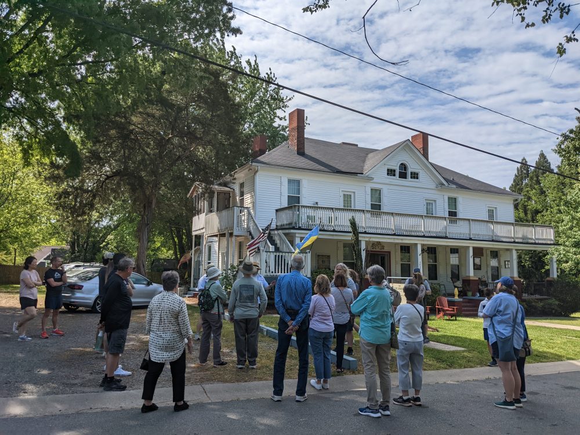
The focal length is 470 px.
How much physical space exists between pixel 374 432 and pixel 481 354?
249 inches

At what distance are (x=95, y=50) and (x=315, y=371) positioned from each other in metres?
12.2

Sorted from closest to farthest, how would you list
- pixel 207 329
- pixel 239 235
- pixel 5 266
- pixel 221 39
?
pixel 207 329
pixel 221 39
pixel 239 235
pixel 5 266

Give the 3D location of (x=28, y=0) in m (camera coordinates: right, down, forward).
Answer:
(-6.45, -5.36, 11.50)

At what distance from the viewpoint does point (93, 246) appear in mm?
49406

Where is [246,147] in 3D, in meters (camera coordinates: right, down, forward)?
(-2.51, -4.03, 26.66)

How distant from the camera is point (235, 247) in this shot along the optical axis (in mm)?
26625

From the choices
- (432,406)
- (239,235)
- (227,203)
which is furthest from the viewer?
(227,203)

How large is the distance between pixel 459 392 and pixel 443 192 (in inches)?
938

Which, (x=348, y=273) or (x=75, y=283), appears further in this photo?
(x=75, y=283)

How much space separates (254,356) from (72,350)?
4.01 metres

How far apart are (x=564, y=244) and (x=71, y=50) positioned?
1167 inches

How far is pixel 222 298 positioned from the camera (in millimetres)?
8508

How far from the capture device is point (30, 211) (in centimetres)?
3212

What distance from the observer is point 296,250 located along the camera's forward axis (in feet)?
64.3

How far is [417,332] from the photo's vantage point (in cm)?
641

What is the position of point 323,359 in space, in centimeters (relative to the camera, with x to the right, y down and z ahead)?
(52, 216, 711)

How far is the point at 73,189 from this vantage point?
26094 millimetres

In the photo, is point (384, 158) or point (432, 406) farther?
point (384, 158)

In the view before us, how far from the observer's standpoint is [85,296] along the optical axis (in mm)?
15766

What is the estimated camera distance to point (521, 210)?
49156mm

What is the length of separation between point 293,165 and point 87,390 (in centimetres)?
1955

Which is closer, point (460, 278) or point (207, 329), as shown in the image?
point (207, 329)
